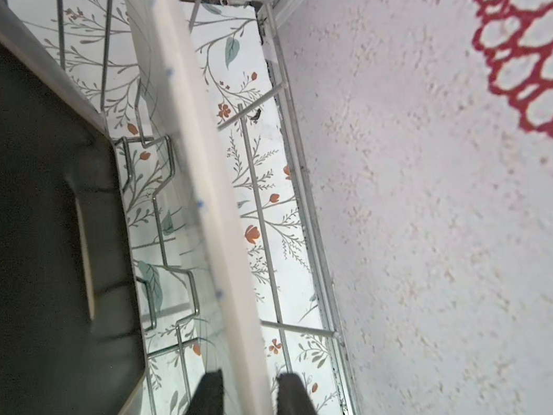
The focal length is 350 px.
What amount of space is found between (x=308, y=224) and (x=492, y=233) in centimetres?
16.3

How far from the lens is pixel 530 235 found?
0.246 meters

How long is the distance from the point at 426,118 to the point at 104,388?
0.280 m

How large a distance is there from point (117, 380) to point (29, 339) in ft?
0.260

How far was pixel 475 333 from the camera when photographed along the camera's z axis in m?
0.290

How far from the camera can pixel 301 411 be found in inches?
3.10

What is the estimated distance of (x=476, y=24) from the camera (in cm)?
24.9

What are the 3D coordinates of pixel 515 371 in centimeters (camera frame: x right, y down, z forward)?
(17.0, 10.9, 27.0)

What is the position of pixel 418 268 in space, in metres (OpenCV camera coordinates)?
(0.124, 0.050, 0.323)

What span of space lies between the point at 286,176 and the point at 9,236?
0.912ft

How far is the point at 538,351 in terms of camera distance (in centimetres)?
25.5

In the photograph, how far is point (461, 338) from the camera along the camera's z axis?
0.302 metres

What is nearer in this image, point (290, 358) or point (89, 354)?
point (89, 354)

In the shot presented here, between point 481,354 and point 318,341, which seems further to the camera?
point 318,341

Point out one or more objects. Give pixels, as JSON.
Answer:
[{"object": "round cream plate", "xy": [188, 148]}]

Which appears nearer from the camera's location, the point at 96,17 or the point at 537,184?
the point at 537,184

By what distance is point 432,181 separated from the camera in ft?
0.977

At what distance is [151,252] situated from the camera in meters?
0.281
